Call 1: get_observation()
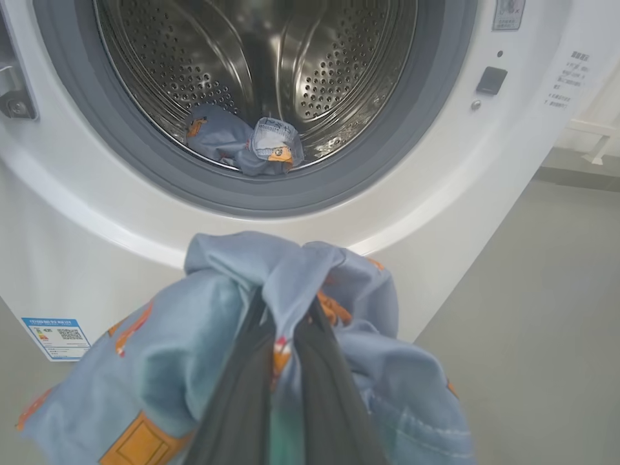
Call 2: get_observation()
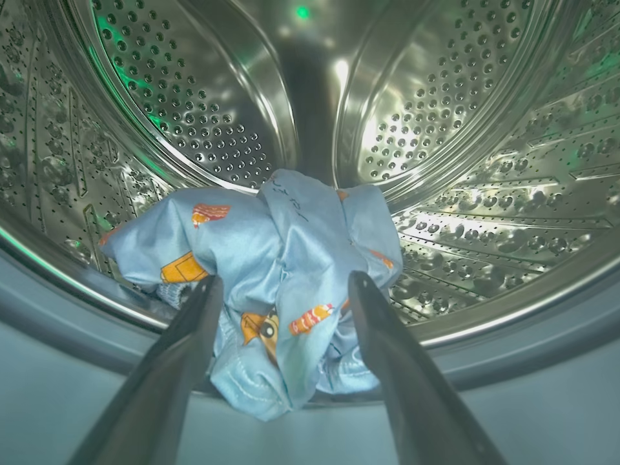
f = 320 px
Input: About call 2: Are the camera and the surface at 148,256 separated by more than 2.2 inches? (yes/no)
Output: Yes.
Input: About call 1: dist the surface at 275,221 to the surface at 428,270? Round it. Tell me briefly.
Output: Straight line: 8 inches.
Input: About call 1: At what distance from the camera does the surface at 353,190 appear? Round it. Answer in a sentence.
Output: Its depth is about 13 inches.
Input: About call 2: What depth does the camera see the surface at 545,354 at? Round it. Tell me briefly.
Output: Estimated at 5 inches.
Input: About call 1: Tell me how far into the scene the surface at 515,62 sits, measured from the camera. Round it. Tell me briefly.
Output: Estimated at 11 inches.
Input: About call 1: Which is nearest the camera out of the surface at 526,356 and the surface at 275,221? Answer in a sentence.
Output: The surface at 275,221 is closest.
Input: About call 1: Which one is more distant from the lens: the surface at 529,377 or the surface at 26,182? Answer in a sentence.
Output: The surface at 529,377 is more distant.
